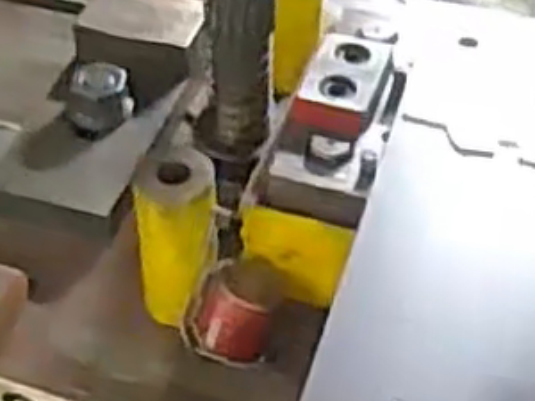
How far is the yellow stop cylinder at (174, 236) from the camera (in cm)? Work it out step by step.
Edge pixels: (174, 146), (174, 328)
Actual size ≈ 9.2 cm
Size in pixels = 328 − 146 = 182 px
Focal length ≈ 1100 px
Distance = focal length × actual size ÷ size in pixels = 1100 × 9.2 ÷ 182 = 55.6 cm
